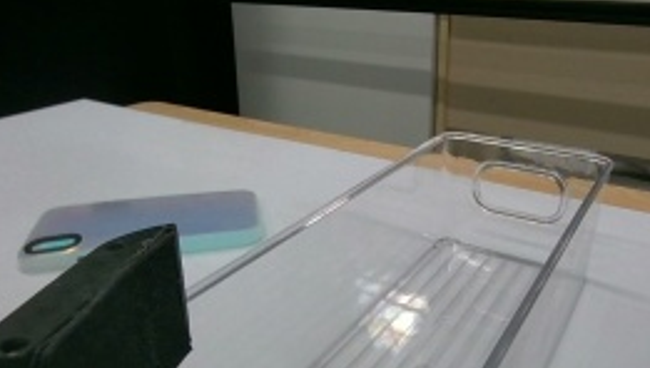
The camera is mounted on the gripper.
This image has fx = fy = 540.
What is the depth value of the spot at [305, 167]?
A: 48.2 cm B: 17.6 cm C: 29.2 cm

A: 48.2 cm

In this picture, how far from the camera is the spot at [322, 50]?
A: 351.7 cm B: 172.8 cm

B: 172.8 cm

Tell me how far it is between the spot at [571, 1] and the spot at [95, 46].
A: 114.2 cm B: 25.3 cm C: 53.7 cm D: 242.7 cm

A: 114.2 cm

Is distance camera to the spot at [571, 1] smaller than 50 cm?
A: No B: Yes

A: No

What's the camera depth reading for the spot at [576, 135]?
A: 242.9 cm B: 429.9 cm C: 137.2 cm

C: 137.2 cm

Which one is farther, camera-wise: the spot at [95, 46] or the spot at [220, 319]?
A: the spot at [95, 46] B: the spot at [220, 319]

A: the spot at [95, 46]

